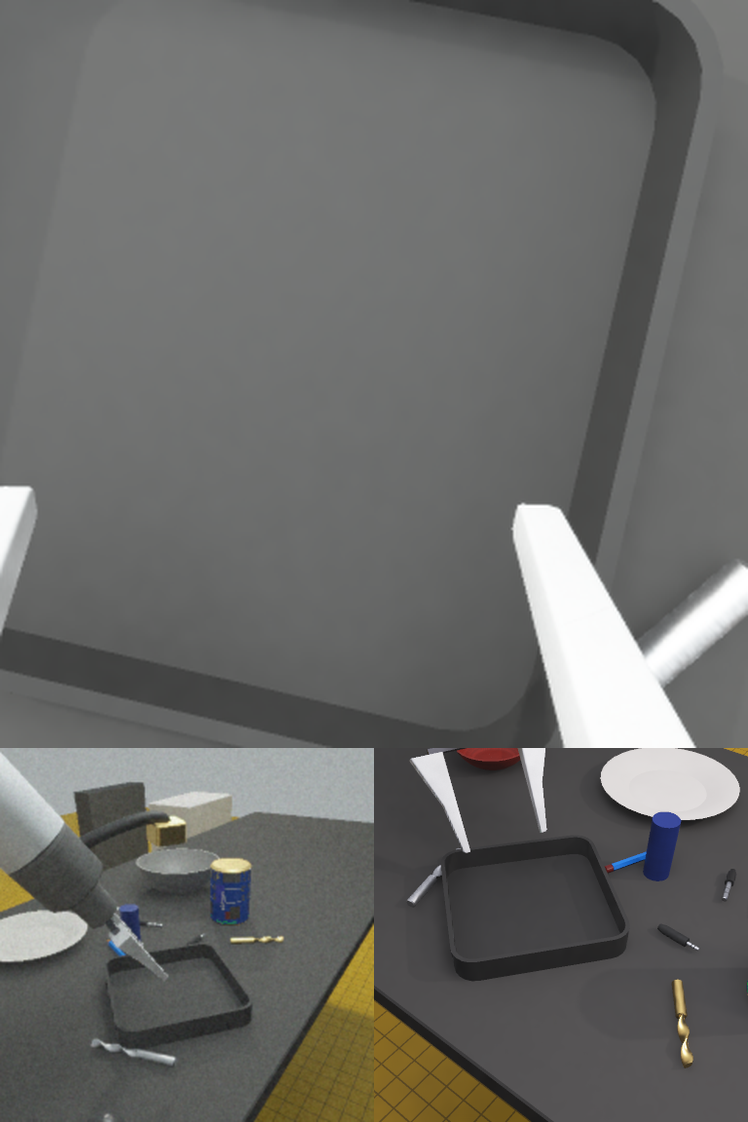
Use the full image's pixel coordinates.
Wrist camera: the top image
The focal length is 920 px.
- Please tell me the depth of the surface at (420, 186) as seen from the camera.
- 21.7cm
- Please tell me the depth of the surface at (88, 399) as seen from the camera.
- 21.3cm
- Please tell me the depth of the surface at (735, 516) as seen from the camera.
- 22.6cm
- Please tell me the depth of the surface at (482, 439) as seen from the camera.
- 21.9cm
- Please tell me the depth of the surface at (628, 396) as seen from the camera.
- 19.8cm
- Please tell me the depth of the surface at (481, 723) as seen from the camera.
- 22.0cm
